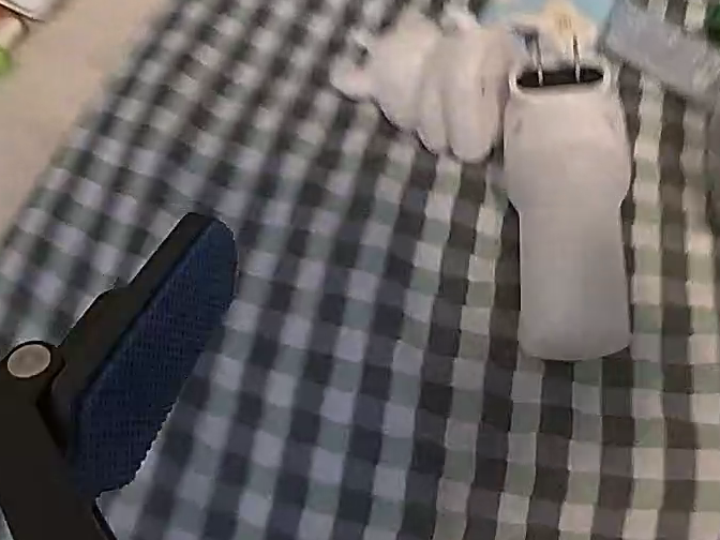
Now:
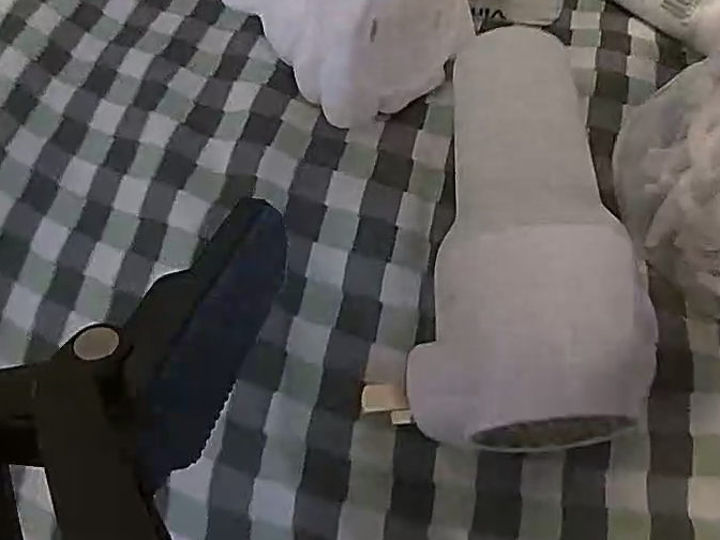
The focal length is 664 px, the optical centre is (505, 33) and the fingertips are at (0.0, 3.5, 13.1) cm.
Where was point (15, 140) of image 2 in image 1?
[176, 178]
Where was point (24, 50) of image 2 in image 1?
[172, 110]
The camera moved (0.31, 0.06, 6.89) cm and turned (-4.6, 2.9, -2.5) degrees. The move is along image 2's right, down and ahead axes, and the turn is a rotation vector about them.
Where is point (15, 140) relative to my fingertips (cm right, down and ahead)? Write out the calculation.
In image 1: (176, 178)
Lens distortion: too large to triangulate
Estimated depth ≈ 14.5 cm
Right of the camera ≈ -13.6 cm
Down from the camera ≈ 3.0 cm
Offset = (right, down, depth) - fingertips = (-13.6, 3.0, 14.5) - (0.0, 3.5, 13.1) = (-13.6, -0.5, 1.4) cm
Between the fingers? no
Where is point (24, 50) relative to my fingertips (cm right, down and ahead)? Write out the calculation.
In image 1: (172, 110)
Lens distortion: too large to triangulate
Estimated depth ≈ 16.3 cm
Right of the camera ≈ -14.7 cm
Down from the camera ≈ 0.5 cm
Offset = (right, down, depth) - fingertips = (-14.7, 0.5, 16.3) - (0.0, 3.5, 13.1) = (-14.7, -3.0, 3.2) cm
Between the fingers? no
